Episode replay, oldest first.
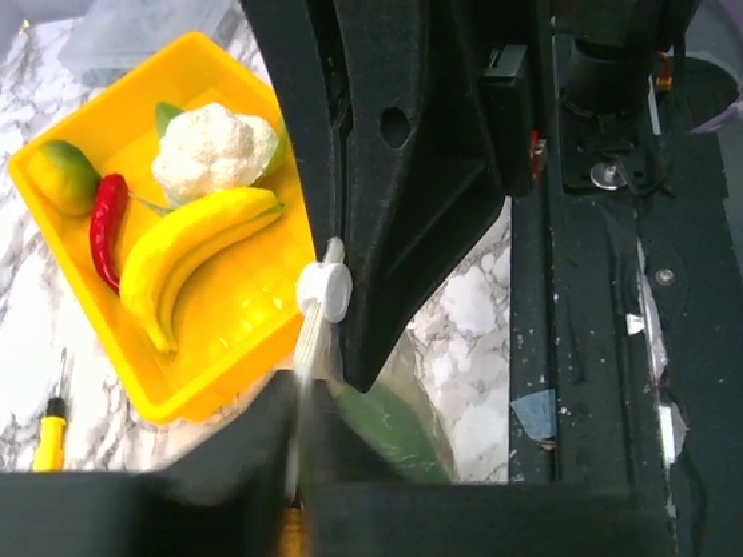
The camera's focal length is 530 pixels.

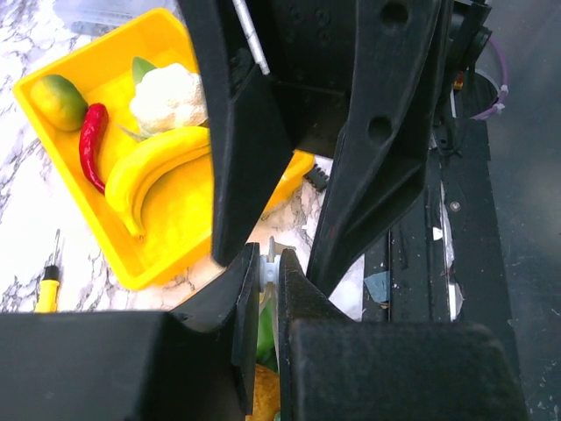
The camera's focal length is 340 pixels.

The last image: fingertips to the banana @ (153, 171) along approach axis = 227 mm
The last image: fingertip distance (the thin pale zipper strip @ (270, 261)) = 19 mm
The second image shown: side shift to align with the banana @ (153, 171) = Left: 151 mm
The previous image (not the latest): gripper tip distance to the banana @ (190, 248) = 312 mm
